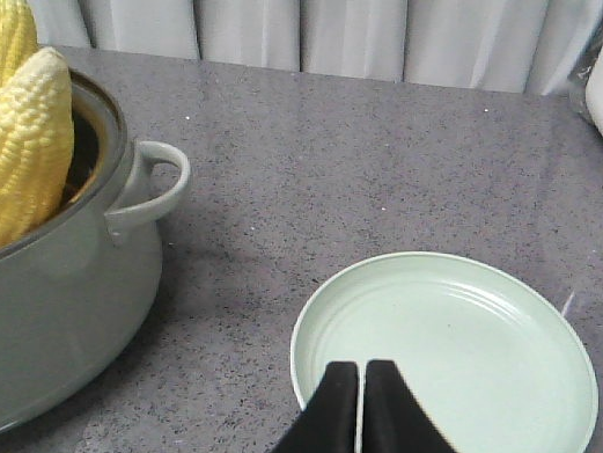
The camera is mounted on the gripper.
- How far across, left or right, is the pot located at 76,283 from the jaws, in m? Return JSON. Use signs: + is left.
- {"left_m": 0.148}
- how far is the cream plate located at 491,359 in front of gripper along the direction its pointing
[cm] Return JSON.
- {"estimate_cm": 24.4}
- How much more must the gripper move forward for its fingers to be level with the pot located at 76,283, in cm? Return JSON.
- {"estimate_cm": 17.6}
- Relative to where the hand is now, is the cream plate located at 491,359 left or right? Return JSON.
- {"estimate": "right"}
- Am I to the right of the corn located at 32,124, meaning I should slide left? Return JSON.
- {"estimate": true}
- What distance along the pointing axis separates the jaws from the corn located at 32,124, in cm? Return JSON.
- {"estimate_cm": 15.4}
